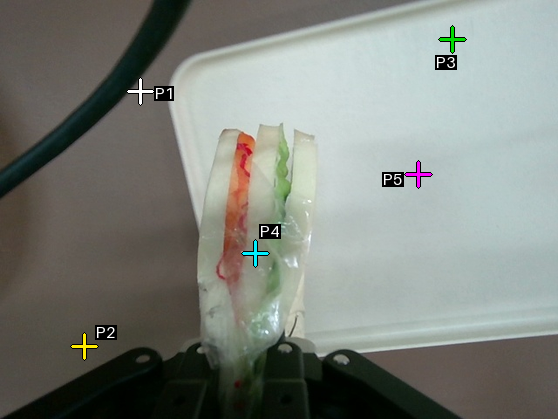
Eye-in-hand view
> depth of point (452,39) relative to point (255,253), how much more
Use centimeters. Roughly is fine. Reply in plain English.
The offset in depth of point (452,39) relative to point (255,253) is 12 cm.
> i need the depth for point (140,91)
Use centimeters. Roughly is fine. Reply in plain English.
From where the picture was taken, point (140,91) is about 28 cm away.
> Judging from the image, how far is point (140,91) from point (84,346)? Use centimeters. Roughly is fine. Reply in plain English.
A straight line from point (140,91) to point (84,346) would be 26 cm long.
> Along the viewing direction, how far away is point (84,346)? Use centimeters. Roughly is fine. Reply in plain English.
The distance between the lens and point (84,346) is 34 cm.
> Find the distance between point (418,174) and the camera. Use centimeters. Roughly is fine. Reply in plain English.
The distance from the camera to point (418,174) is 27 cm.
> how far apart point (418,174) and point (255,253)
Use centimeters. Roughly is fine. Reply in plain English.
The straight-line distance between point (418,174) and point (255,253) is 19 cm.
